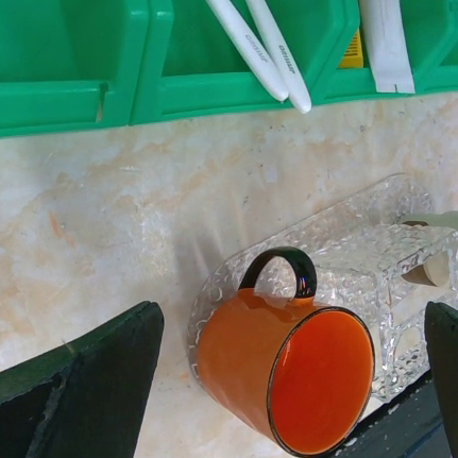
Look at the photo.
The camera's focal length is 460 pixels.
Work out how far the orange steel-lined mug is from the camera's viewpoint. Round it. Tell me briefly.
About 25 cm from the camera.
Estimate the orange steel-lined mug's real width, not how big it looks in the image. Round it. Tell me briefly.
My estimate is 11 cm.
